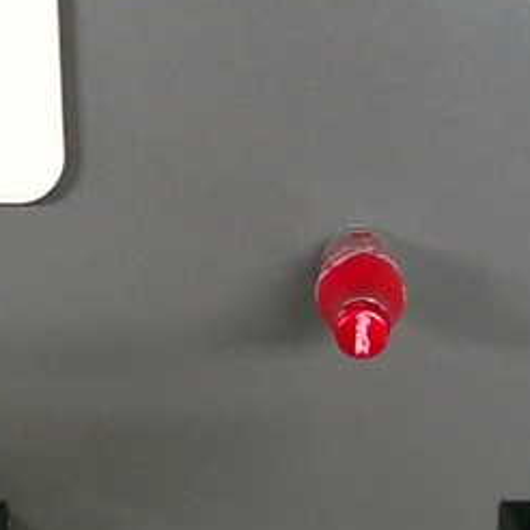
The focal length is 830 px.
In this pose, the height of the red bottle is 18.9 cm.
